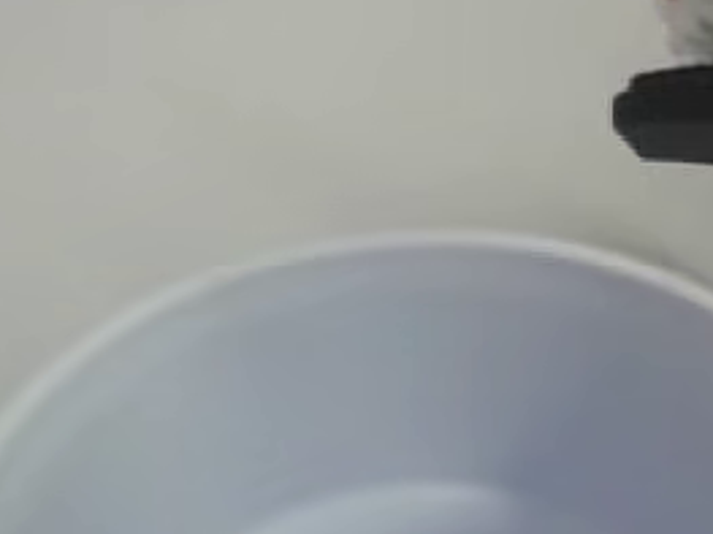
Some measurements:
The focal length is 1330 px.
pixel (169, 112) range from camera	39 centimetres.
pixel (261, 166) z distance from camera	37 centimetres.
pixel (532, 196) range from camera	35 centimetres.
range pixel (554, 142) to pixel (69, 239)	13 centimetres.
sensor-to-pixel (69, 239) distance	35 centimetres.
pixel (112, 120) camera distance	39 centimetres.
